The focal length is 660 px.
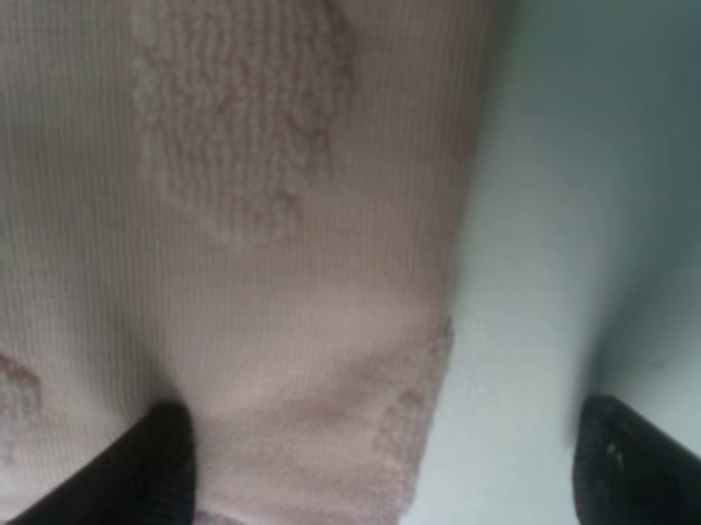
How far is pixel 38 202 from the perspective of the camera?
3.81 inches

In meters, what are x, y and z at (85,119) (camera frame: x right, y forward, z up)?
(-0.036, 0.091, 0.019)

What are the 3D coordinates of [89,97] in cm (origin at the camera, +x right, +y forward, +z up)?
(-3.5, 9.0, 2.2)

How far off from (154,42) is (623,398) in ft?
0.312

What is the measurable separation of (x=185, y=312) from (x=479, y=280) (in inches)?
1.84

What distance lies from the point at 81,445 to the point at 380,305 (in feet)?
0.192

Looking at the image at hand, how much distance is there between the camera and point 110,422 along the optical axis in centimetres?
11.4

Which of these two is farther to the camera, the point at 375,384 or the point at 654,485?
the point at 375,384

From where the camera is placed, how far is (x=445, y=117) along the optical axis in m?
0.093

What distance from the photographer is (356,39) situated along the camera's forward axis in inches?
3.44

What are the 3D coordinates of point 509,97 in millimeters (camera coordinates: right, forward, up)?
(22, 93, 23)

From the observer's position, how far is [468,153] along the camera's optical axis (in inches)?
3.78

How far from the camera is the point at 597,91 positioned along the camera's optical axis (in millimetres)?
94

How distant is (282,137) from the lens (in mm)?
92

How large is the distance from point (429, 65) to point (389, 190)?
1.9 cm

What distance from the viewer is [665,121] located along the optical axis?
0.315 feet

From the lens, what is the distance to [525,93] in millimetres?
93

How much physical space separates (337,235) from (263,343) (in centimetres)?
2.3

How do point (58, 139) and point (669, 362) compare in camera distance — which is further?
point (669, 362)

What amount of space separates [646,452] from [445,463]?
0.041m

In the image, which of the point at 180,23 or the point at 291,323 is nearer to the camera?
the point at 180,23
